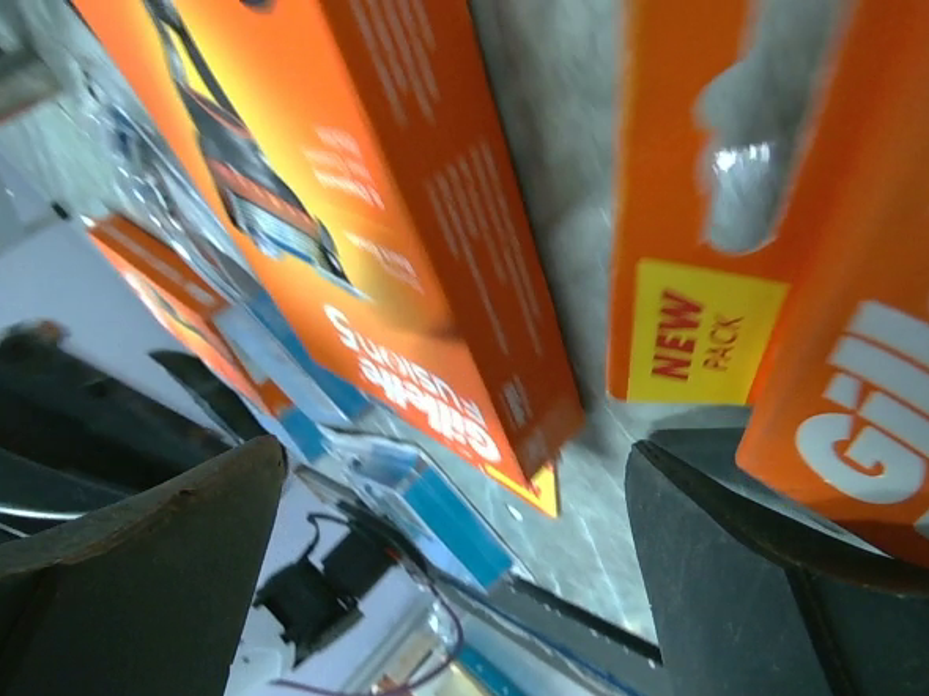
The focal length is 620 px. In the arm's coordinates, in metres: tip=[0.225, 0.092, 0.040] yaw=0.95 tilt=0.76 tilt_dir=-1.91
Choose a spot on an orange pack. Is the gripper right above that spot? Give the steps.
Orange pack: pixel (857, 425)
Where the gripper would land: (472, 429)
Offset right in the image: about 0.054 m
Offset up in the image: about 0.079 m
Image right, in the arm's axes = (cos(yaw), sin(yaw)) = (cos(0.95), sin(0.95)) = (0.582, 0.813)
Image up, in the arm's axes = (-sin(yaw), cos(yaw)) = (-0.813, 0.582)
Move = offset right * image right + offset up * image up = 0.054 * (0.582, 0.813) + 0.079 * (-0.813, 0.582) = (-0.033, 0.090) m
Target = tip + move = (0.225, 0.092) + (-0.033, 0.090) = (0.192, 0.182) m
Length of the move = sqrt((-0.033)^2 + 0.090^2) = 0.096 m
Lined up (within 0.02 m)? 0.096 >= 0.02, so no
